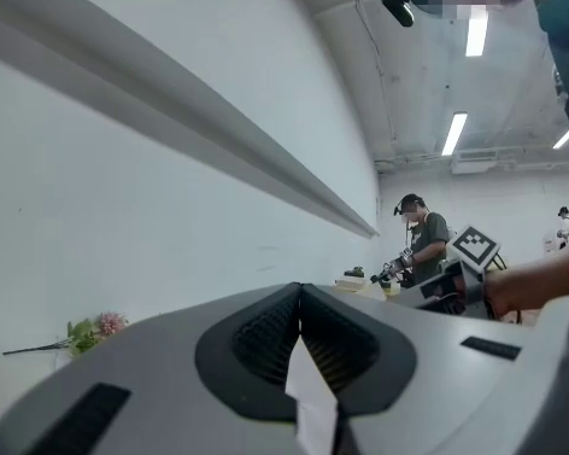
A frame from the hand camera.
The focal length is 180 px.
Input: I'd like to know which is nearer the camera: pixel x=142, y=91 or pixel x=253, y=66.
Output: It looks like pixel x=142, y=91 is nearer.
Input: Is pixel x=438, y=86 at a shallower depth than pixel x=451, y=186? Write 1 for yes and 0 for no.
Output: 1
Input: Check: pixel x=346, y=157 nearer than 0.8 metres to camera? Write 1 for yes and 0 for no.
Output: 0
